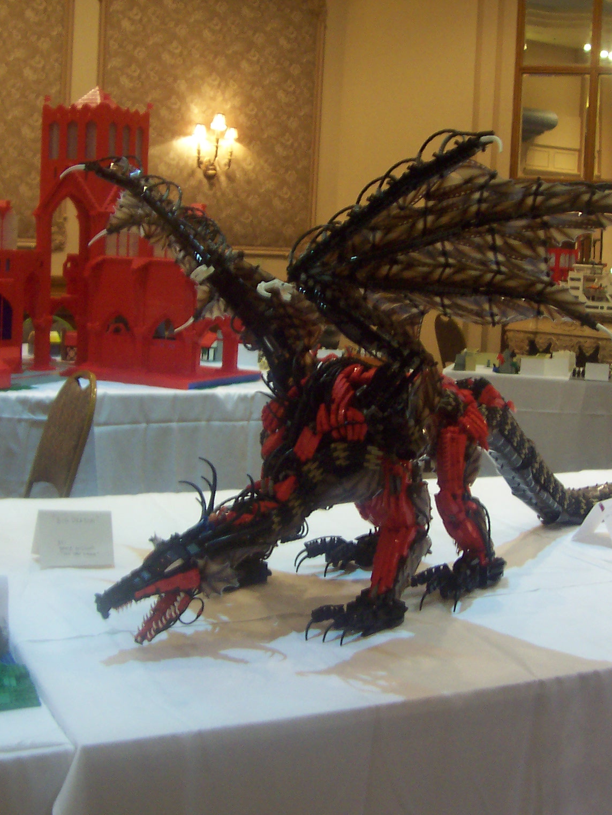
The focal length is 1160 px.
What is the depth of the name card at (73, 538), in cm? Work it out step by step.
Edge pixels: (33, 538), (112, 538)
True size ≈ 15.2 cm
Apparent size = 112 - 33 = 79 px
Depth = focal length * true size / apparent size = 1160 * 15.2 / 79 = 223.2 cm
